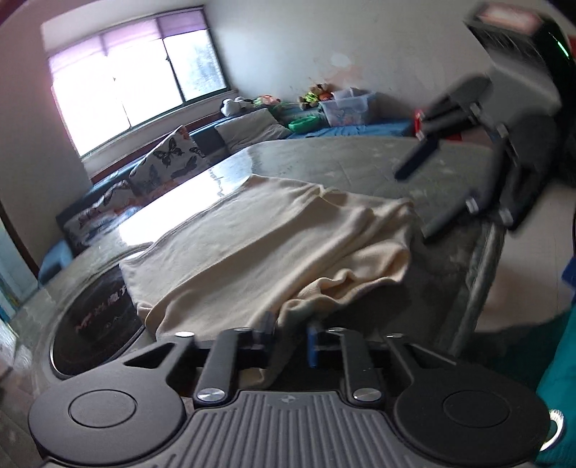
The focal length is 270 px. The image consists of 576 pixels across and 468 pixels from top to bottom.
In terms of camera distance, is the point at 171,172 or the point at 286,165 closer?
the point at 286,165

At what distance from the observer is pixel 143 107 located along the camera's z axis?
2313 mm

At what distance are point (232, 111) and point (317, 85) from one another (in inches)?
33.63

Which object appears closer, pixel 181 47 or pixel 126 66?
pixel 126 66

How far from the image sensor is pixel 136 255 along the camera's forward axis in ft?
1.273

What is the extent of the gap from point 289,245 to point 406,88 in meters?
2.102

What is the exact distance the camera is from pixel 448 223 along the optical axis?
164 millimetres

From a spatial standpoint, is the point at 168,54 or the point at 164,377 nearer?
the point at 164,377

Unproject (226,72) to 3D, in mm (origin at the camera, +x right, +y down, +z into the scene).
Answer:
(-811, -2293, 2767)

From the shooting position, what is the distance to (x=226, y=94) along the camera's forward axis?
9.275 feet

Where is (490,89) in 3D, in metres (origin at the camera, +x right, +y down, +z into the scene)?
(0.168, -0.137, 0.145)

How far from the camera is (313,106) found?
2201mm

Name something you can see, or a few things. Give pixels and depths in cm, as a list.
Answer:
- cream-coloured knit garment (274,238): 26.2 cm

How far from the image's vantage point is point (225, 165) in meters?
0.684

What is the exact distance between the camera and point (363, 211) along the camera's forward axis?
0.243 m

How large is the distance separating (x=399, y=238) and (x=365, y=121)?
2.006m

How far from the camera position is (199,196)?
0.522m

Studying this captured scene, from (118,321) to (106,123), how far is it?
2.904 m
